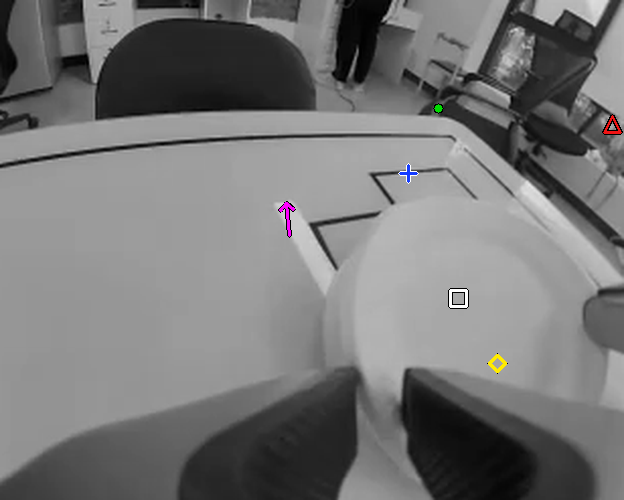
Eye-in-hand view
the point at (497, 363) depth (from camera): 13.8 cm
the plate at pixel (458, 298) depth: 14.9 cm
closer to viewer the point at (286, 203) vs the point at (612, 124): The point at (286, 203)
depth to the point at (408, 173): 26.0 cm
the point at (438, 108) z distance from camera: 110.5 cm
